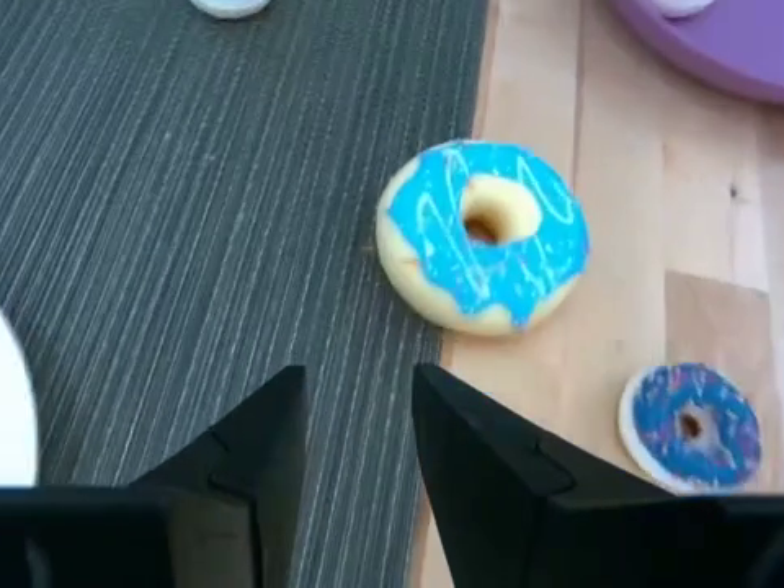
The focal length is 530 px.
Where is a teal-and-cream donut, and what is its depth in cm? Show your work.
Pixel: (481, 214)
Edges: (408, 163), (553, 308)
Size in the image = sqrt((553 - 408)**2 + (308 - 163)**2) = 205 px
Physical size ~ 7.7 cm
Distance from the camera = focal length * physical size / size in the image = 530 * 7.7 / 205 = 19.9 cm
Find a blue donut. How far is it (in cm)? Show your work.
Pixel: (510, 275)
Edges: (421, 153), (555, 292)
Size in the image = sqrt((555 - 421)**2 + (292 - 153)**2) = 193 px
Physical size ~ 7.3 cm
Distance from the camera = focal length * physical size / size in the image = 530 * 7.3 / 193 = 20.0 cm
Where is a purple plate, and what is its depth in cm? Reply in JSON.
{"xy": [753, 46], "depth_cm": 26.7}
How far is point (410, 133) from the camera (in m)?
0.24
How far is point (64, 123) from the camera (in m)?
0.24
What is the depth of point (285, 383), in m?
0.10
